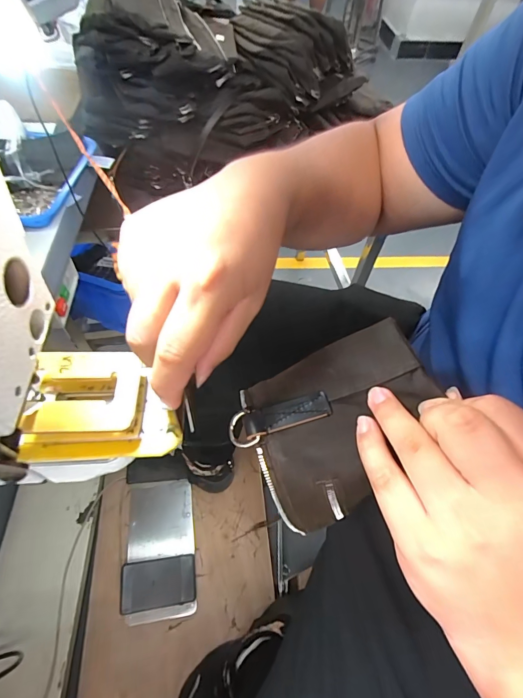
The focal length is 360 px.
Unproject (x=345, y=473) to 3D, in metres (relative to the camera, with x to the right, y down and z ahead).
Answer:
(0.050, 0.075, 0.216)

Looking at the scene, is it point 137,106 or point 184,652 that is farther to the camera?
point 184,652

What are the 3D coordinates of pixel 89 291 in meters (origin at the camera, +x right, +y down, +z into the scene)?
(-0.382, -0.127, 0.779)

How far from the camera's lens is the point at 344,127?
353 millimetres

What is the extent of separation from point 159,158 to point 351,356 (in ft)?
2.063

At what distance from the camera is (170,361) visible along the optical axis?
18.1cm

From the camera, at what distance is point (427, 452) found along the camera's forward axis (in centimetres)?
17.5

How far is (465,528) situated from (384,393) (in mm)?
79

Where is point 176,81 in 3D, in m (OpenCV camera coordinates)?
(-0.141, -0.441, 0.572)

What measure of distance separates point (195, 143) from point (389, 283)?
1129mm

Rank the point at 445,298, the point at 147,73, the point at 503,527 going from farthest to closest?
the point at 147,73
the point at 445,298
the point at 503,527

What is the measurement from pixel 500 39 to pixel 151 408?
1.127 ft

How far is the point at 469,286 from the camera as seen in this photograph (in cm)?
27.2

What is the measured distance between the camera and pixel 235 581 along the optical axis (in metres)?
0.797

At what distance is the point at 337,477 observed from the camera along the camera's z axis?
8.58 inches

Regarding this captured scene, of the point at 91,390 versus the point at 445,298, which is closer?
the point at 91,390

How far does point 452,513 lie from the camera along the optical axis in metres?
0.166

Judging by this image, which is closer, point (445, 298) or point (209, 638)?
point (445, 298)

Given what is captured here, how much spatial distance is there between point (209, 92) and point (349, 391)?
630 mm

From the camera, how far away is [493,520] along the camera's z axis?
0.519 ft

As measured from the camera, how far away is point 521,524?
6.08 inches

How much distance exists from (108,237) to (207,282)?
605 mm

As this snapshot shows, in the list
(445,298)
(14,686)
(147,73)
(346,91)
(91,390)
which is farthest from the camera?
(14,686)
